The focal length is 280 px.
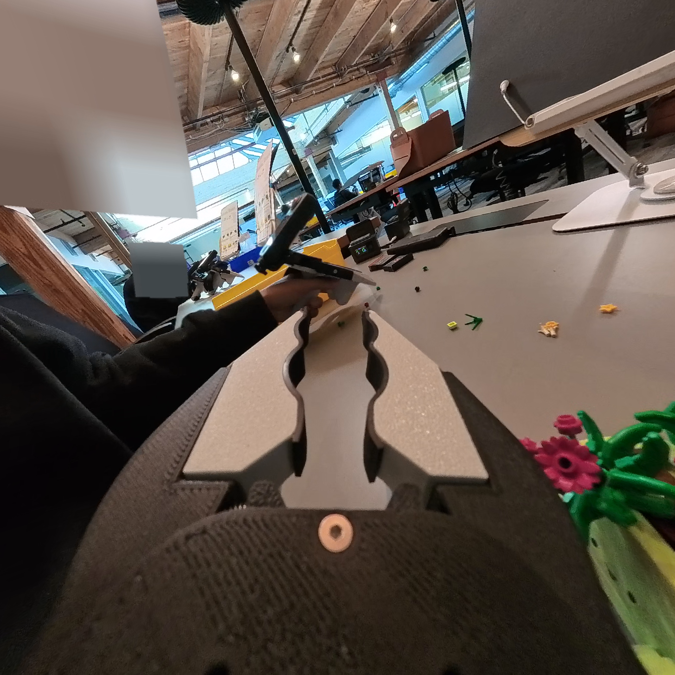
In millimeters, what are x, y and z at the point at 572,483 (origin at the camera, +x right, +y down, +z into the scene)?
(66, 41, 80)

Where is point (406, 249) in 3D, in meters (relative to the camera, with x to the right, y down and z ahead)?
(0.152, -0.195, 0.624)

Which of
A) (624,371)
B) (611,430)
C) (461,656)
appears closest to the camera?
(461,656)

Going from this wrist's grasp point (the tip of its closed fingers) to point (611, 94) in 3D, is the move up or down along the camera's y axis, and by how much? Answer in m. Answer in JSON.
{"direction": "up", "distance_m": 0.219}

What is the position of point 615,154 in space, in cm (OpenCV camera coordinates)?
(36.2, -23.8, 36.9)

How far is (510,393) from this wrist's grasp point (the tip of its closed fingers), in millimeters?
143

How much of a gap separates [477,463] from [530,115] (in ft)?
1.47

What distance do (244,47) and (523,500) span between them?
210.7 centimetres

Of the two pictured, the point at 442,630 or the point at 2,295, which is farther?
the point at 2,295

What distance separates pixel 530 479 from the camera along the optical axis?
0.06m

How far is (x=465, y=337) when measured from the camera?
27.9 cm

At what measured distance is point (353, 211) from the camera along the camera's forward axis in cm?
291.8

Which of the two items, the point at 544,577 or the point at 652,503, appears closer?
the point at 544,577

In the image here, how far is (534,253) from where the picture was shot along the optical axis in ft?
1.20

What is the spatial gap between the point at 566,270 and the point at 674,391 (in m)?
0.18

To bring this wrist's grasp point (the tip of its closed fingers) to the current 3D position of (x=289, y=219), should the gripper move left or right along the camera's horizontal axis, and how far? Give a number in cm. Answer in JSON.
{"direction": "left", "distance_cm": 6.7}

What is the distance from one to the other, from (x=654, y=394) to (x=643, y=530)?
0.389 feet

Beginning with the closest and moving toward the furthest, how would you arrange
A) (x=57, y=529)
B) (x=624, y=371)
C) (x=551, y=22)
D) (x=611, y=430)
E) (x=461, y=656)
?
(x=461, y=656) → (x=611, y=430) → (x=624, y=371) → (x=57, y=529) → (x=551, y=22)

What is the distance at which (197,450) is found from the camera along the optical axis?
68mm

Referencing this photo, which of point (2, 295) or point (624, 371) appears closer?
point (624, 371)

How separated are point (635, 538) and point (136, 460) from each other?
136mm

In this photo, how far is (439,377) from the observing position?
0.09 meters

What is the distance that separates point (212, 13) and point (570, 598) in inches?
89.35

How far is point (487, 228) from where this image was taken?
1.765ft

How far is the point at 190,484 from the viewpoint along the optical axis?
61mm

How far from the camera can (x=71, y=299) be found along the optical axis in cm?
152.1

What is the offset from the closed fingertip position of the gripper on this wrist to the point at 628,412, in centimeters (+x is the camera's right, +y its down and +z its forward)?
(16.0, 5.6, 0.4)
